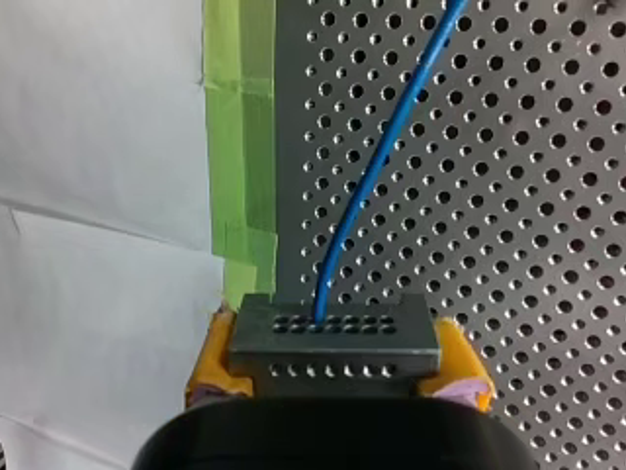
Pixel (143, 169) appears at a camera distance of 17 in.
Between pixel (135, 345) and pixel (323, 122), the object deeper in the scene is pixel (135, 345).
Looking through the camera, pixel (182, 302) is about 18 in away.
From where the picture was taken, pixel (623, 147) is about 13 in away.
The distance from pixel (623, 147) to pixel (143, 169) is 12 in.
